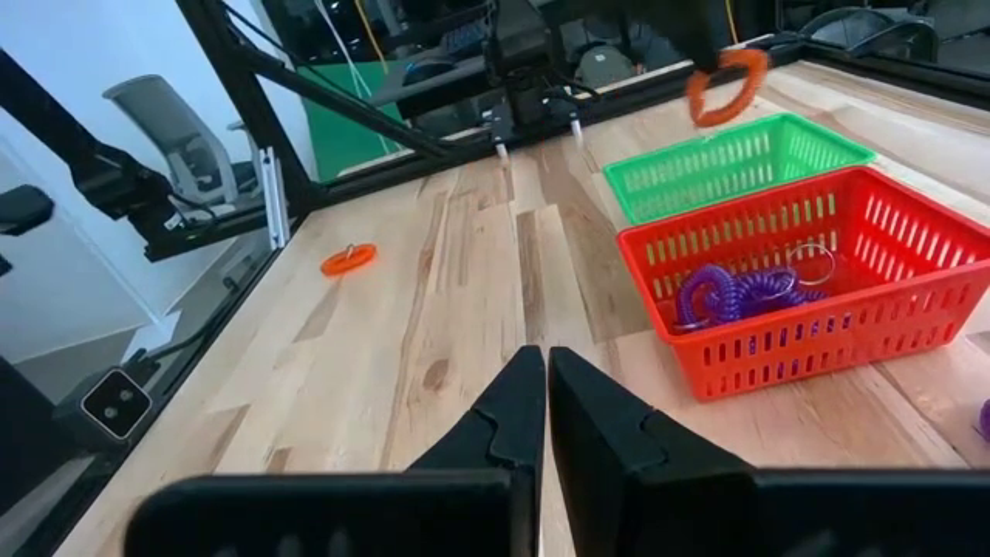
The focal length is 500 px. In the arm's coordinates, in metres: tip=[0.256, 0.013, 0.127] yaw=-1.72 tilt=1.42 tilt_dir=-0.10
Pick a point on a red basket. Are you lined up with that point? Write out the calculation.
Red basket: at (911, 245)
Where the gripper would land if lowered straight down: below the image
Gap right in the image ≈ 0.186 m
Gap up in the image ≈ 0.154 m
Image right, in the arm's axes = (cos(yaw), sin(yaw)) = (cos(-1.72), sin(-1.72)) = (-0.149, -0.989)
Image up, in the arm's axes = (-sin(yaw), cos(yaw)) = (0.989, -0.149)
Move = gap right × image right + gap up × image up = 0.186 × (-0.149, -0.989) + 0.154 × (0.989, -0.149) = (0.125, -0.207) m
New position = tip + move = (0.256, 0.013) + (0.125, -0.207) = (0.381, -0.194) m
Length of the move = √(0.125² + (-0.207)²) = 0.242 m
Lined up (within 0.02 m)? 0.242 ≥ 0.02, so no
